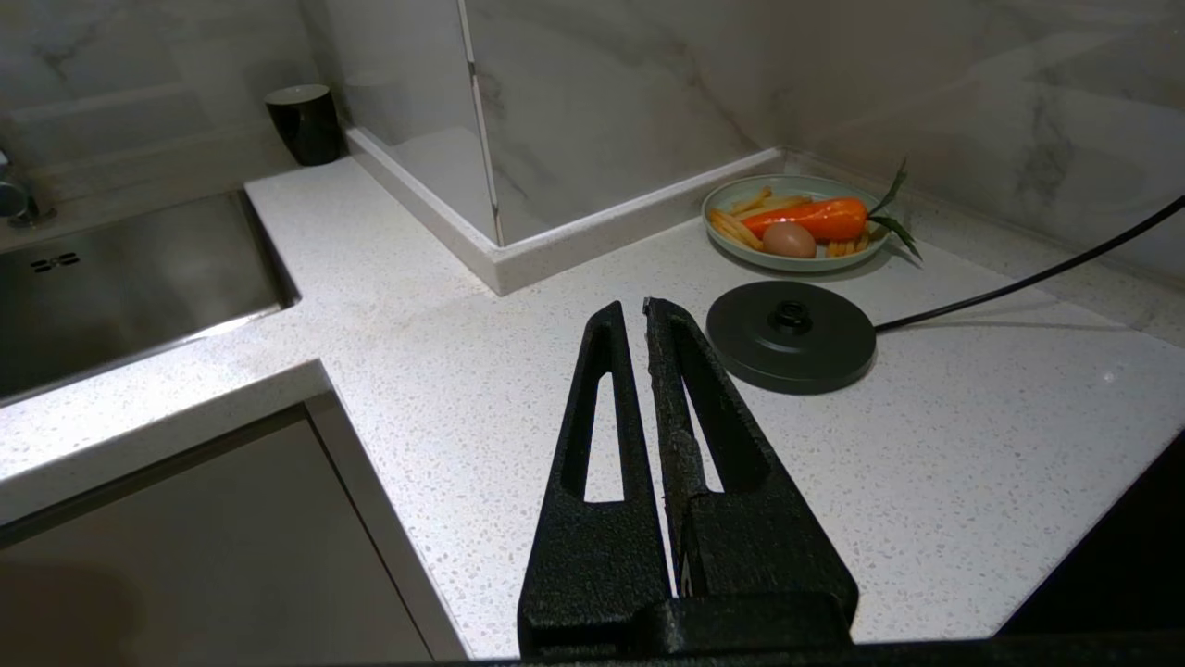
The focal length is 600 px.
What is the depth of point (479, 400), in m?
0.473
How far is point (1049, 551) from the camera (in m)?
0.351
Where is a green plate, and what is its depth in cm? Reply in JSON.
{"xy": [788, 188], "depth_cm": 70.4}
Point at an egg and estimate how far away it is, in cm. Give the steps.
Position in the image: (788, 239)
Opposite edges: (764, 236), (815, 242)
Apparent size = √((815 - 764)² + (242 - 236)²) = 51 px
Actual size ≈ 4.9 cm
Distance = focal length × actual size / apparent size = 600 × 4.9 / 51 = 57.6 cm
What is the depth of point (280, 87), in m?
0.907
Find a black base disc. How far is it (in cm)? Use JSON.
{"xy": [792, 336], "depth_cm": 48.8}
